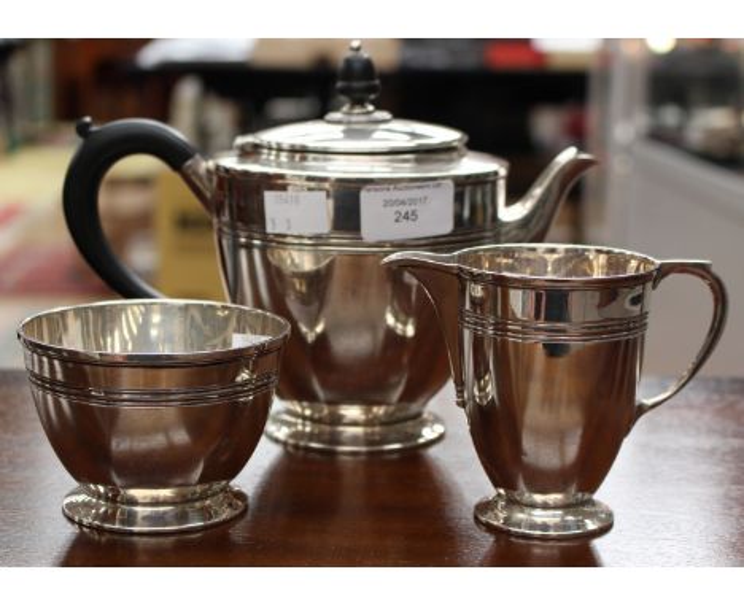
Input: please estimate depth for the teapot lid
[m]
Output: 1.087 metres.
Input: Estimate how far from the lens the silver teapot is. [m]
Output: 1.043 metres.
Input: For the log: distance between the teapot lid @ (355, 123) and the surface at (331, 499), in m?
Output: 0.198 metres.
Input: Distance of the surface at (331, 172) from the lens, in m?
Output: 1.045 metres.
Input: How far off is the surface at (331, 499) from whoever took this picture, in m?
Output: 0.998 metres.
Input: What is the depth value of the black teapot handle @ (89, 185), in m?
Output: 1.090 metres.
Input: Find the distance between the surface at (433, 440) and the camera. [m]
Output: 1.092 metres.
